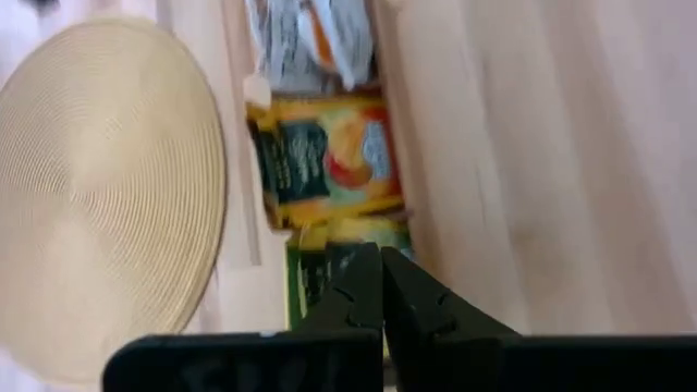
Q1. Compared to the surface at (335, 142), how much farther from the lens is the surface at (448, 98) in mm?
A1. 44

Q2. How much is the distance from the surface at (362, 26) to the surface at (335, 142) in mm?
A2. 61

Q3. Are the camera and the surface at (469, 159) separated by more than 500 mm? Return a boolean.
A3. false

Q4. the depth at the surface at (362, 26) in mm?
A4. 184

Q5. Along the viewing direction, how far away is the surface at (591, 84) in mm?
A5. 208

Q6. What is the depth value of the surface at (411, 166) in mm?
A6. 241

